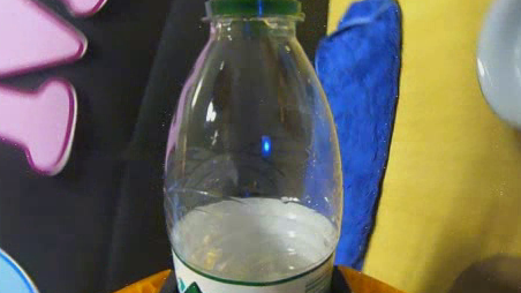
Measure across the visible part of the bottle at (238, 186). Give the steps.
True size: about 5.5 cm
Opposite edges: (165, 186), (341, 186)
Size in the image = 341 - 165 = 176 px
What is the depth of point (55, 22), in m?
0.445
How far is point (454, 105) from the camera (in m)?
0.242
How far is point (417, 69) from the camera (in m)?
0.312
